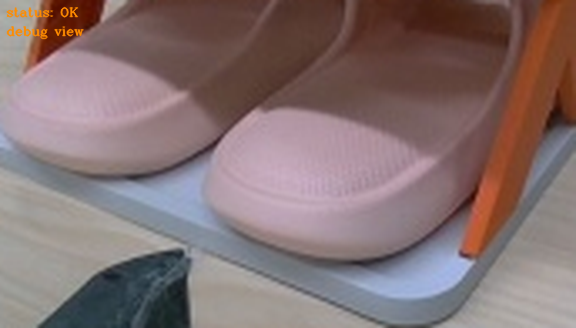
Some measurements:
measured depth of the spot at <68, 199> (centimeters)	32
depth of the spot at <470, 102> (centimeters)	28
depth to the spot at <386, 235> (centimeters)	24
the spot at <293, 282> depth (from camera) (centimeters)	26
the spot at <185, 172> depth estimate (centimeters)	31
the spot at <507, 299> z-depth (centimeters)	24
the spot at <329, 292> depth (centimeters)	25
